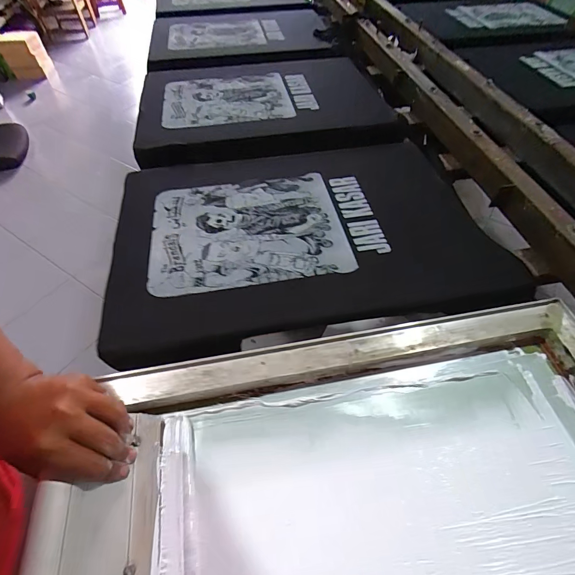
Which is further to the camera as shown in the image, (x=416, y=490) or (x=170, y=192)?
(x=170, y=192)

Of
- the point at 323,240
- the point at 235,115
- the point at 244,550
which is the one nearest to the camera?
the point at 244,550

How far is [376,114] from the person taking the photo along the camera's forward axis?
1.266m

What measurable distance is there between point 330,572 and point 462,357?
274 millimetres

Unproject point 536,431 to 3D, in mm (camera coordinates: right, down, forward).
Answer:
(271, 157, 367)

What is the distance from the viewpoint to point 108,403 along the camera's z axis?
29.6 centimetres

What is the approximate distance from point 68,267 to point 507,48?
210.2cm

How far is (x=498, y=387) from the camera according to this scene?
39.7 cm

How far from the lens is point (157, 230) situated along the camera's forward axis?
1.855 feet

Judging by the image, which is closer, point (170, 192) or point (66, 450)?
point (66, 450)

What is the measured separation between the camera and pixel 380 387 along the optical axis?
0.403 metres

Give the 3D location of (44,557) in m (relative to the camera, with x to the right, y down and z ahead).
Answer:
(-0.170, 0.189, 0.237)

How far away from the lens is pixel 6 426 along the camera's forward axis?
27.1 cm

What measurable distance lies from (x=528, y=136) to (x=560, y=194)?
0.132 metres

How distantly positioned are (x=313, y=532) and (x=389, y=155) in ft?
2.186

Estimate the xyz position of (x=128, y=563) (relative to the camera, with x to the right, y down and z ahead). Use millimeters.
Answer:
(-128, 221, 271)

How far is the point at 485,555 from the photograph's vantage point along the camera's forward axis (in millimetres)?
308

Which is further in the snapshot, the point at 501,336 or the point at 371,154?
the point at 371,154

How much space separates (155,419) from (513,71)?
4.907 ft

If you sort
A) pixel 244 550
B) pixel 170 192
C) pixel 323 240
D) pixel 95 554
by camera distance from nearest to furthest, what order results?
pixel 95 554, pixel 244 550, pixel 323 240, pixel 170 192

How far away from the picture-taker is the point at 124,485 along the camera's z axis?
30.0cm

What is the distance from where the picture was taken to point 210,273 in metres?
0.515

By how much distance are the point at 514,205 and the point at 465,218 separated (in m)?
0.152
